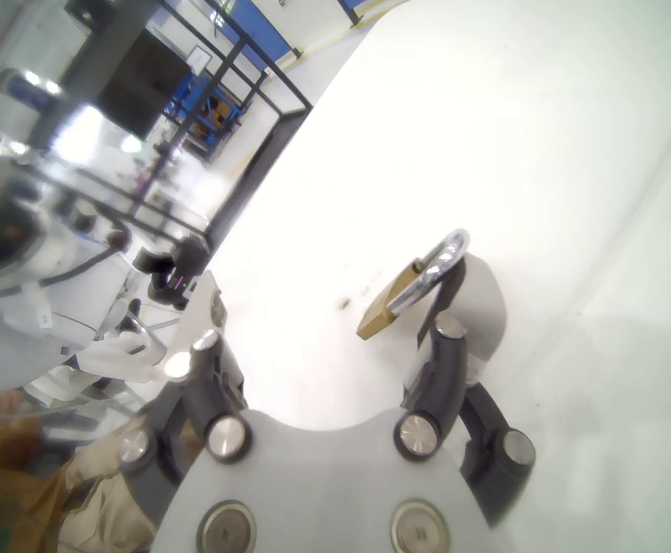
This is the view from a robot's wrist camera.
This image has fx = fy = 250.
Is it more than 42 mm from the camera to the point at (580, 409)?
Yes.
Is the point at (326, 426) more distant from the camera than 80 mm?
Yes.
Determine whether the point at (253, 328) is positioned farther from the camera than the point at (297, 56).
No.
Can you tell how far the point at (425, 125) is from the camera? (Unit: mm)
I'd estimate 222 mm.
